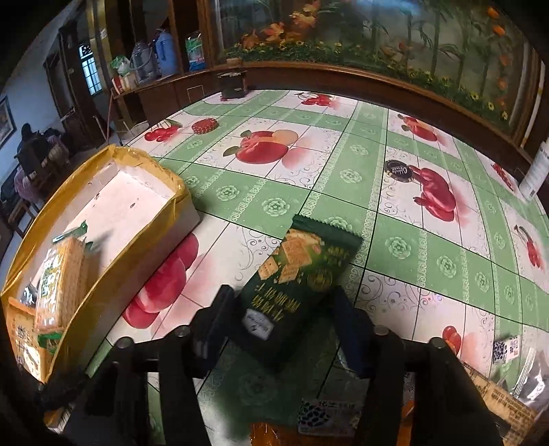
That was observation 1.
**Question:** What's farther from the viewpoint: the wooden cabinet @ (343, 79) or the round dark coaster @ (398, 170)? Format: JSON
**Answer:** {"answer": "wooden cabinet"}

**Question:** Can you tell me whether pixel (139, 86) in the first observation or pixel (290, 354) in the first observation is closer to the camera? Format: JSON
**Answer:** {"answer": "pixel (290, 354) in the first observation"}

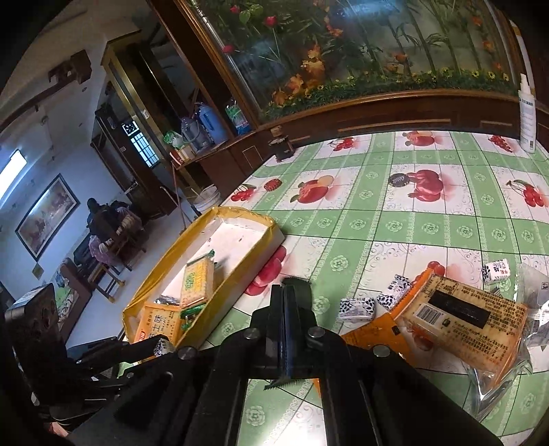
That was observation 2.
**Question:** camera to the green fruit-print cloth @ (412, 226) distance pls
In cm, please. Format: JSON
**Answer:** {"answer_cm": 22.9}

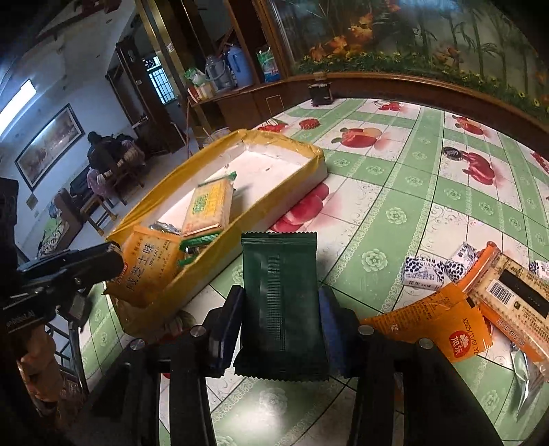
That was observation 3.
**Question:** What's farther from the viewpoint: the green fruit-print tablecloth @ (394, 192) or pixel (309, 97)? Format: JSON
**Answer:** {"answer": "pixel (309, 97)"}

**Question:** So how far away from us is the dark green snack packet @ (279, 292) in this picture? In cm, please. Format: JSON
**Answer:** {"answer_cm": 11.9}

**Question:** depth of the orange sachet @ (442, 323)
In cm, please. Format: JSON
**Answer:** {"answer_cm": 10.0}

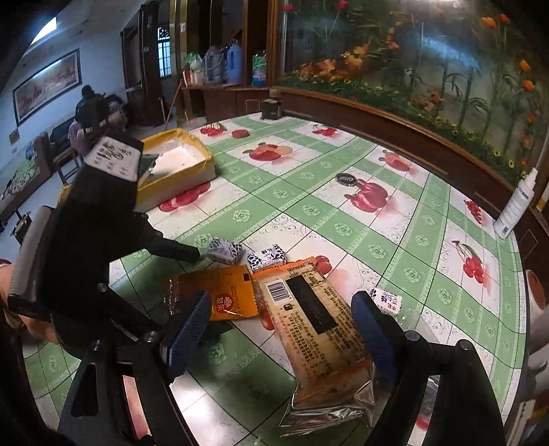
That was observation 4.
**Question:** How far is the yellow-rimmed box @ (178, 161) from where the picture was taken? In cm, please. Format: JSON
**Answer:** {"answer_cm": 35.4}

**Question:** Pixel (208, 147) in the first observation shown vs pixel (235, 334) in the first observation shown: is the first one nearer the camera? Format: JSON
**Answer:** {"answer": false}

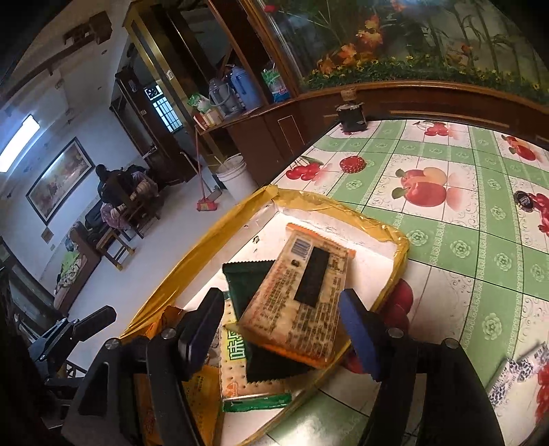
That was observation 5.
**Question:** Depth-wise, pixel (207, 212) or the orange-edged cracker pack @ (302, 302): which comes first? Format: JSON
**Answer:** {"answer": "orange-edged cracker pack @ (302, 302)"}

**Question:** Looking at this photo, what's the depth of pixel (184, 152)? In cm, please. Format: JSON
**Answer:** {"answer_cm": 319.0}

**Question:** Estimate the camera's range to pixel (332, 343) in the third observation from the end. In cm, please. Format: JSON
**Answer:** {"answer_cm": 8.1}

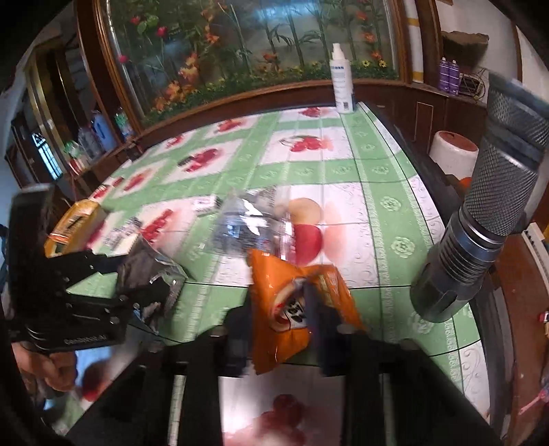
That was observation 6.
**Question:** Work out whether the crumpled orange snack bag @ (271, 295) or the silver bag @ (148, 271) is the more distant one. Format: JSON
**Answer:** {"answer": "silver bag"}

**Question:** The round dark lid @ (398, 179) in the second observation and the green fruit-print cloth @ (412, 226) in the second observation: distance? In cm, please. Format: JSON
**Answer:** {"answer_cm": 11.1}

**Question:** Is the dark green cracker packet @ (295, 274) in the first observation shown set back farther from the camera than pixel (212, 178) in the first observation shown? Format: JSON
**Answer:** {"answer": false}

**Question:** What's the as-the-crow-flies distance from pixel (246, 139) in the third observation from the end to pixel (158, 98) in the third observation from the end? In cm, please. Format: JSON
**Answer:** {"answer_cm": 370.9}

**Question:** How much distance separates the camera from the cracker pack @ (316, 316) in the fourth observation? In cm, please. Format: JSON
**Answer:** {"answer_cm": 13.8}

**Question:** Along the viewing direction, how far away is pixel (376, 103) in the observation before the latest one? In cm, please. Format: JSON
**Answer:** {"answer_cm": 85.5}

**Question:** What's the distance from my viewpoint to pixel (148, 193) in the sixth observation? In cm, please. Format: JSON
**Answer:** {"answer_cm": 34.5}

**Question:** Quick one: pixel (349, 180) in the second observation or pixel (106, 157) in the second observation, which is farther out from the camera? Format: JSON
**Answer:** {"answer": "pixel (106, 157) in the second observation"}

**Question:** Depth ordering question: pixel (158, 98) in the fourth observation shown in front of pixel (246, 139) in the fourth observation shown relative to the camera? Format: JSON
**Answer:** {"answer": false}

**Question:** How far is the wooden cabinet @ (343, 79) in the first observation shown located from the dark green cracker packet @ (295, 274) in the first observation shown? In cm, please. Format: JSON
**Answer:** {"answer_cm": 105.3}

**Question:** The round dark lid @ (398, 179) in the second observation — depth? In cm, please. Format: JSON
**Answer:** {"answer_cm": 30.0}

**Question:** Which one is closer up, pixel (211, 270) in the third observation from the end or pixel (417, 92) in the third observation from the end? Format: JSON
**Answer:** {"answer": "pixel (211, 270) in the third observation from the end"}

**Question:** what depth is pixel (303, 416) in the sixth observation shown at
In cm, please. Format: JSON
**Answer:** {"answer_cm": 9.7}

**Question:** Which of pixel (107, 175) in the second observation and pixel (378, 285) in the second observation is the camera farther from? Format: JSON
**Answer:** {"answer": "pixel (107, 175) in the second observation"}

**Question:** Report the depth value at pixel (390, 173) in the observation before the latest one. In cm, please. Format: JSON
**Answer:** {"answer_cm": 26.2}

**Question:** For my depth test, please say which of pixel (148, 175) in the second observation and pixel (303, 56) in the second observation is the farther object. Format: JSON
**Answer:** {"answer": "pixel (148, 175) in the second observation"}

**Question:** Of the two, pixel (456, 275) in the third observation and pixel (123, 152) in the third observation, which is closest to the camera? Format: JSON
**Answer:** {"answer": "pixel (456, 275) in the third observation"}

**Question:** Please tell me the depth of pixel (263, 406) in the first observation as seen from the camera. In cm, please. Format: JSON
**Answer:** {"answer_cm": 8.9}

